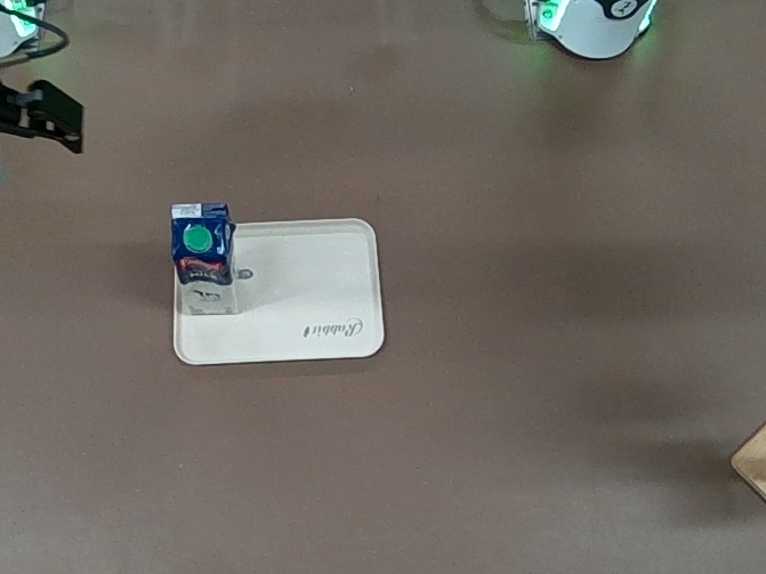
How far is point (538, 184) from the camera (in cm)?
118.6
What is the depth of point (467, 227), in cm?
115.9
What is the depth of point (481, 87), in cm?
124.9
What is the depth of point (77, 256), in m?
1.158
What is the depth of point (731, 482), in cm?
102.1
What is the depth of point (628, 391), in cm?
106.6
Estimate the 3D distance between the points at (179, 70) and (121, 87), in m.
0.102
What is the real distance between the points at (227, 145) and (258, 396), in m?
0.416
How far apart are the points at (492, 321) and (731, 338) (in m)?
0.343
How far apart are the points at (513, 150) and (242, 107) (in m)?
0.442
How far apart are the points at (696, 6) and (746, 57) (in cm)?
12.4
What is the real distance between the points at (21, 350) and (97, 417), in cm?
15.6
